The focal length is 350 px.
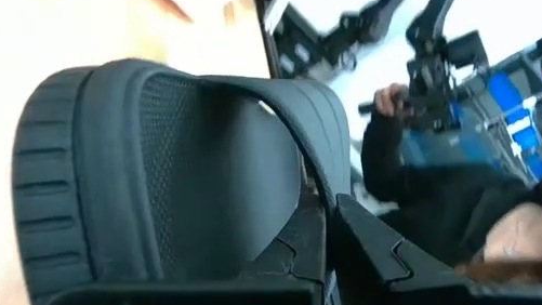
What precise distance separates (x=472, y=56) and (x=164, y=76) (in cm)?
67.0

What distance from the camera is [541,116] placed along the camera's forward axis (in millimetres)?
2565

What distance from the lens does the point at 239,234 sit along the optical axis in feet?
0.46

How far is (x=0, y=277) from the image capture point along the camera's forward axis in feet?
0.55

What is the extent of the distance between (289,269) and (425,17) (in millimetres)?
765

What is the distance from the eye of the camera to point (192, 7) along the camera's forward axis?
422 millimetres

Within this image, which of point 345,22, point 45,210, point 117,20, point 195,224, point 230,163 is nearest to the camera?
point 45,210

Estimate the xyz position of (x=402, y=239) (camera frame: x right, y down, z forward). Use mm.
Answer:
(27, 18, 71)

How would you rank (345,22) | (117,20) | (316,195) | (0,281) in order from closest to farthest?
(316,195) < (0,281) < (117,20) < (345,22)

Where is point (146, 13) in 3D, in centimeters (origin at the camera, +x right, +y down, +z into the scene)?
(-12.7, -14.2, 36.0)

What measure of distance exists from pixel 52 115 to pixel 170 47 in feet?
1.03

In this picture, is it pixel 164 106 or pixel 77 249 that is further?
pixel 164 106

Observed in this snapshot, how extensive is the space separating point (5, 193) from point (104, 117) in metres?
0.15

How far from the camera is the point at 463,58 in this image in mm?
624

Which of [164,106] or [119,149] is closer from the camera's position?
[119,149]

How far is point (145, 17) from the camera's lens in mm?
357

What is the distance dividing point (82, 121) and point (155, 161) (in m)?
0.03

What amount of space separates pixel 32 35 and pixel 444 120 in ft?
2.01

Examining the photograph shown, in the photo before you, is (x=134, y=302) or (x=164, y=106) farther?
(x=164, y=106)

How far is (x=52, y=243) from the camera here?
0.07 m

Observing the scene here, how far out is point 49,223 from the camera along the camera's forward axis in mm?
69

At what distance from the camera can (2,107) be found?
0.20 metres

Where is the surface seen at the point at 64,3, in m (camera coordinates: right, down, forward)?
(-0.163, -0.117, 0.279)
